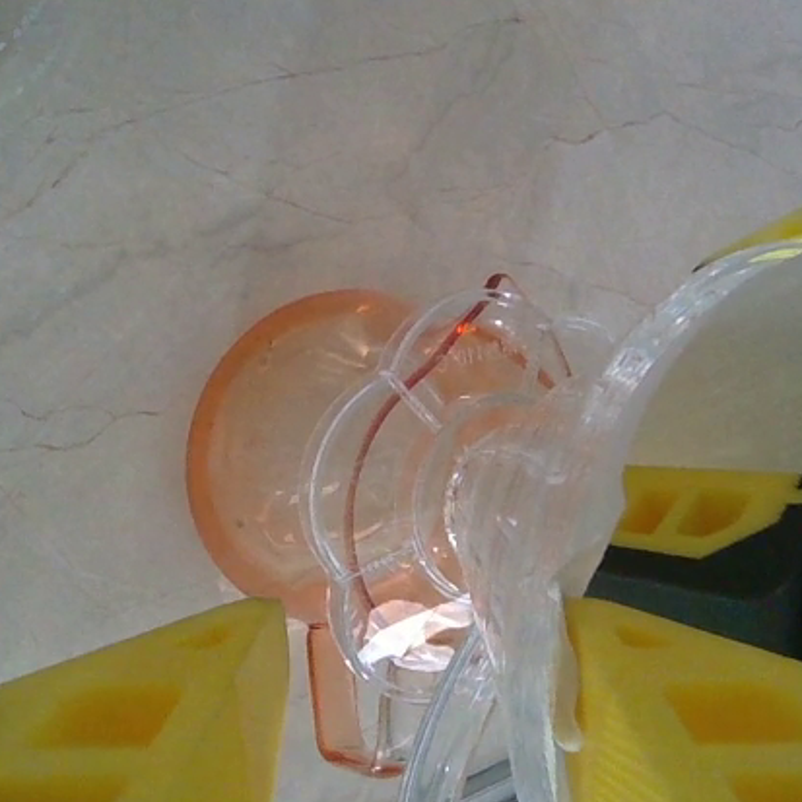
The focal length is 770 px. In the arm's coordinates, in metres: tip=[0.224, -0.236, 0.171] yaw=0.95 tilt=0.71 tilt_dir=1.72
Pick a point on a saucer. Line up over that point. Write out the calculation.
Saucer: pixel (261, 465)
Where the gripper would land: (143, 479)
Gap right in the image ≈ 0.035 m
Gap up in the image ≈ 0.002 m
Image right, in the arm's axes = (cos(yaw), sin(yaw)) = (cos(0.95), sin(0.95)) = (0.582, 0.813)
Image up, in the arm's axes = (-sin(yaw), cos(yaw)) = (-0.813, 0.582)
Move = gap right * image right + gap up * image up = 0.035 * (0.582, 0.813) + 0.002 * (-0.813, 0.582) = (0.019, 0.030) m
New position = tip + move = (0.224, -0.236) + (0.019, 0.030) = (0.243, -0.206) m
Length of the move = sqrt(0.019^2 + 0.030^2) = 0.036 m
Lined up before the move (within 0.02 m)? 0.036 >= 0.02, so no
